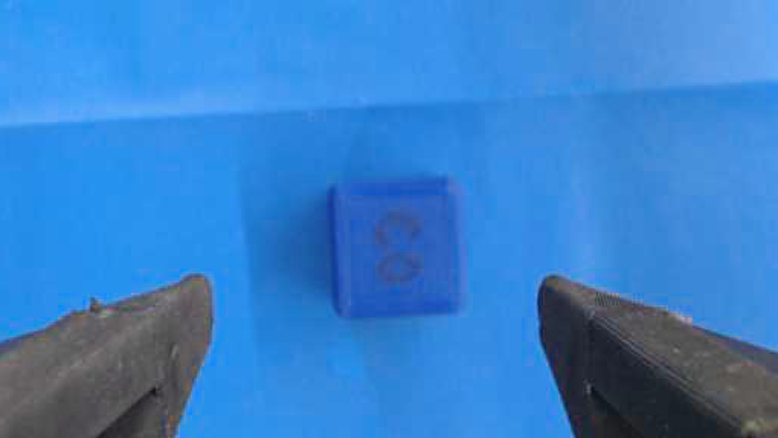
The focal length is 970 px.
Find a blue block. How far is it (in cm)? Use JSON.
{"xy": [397, 252], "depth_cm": 28.5}
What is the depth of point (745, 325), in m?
0.332
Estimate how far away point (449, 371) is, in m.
0.330
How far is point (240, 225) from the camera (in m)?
0.325
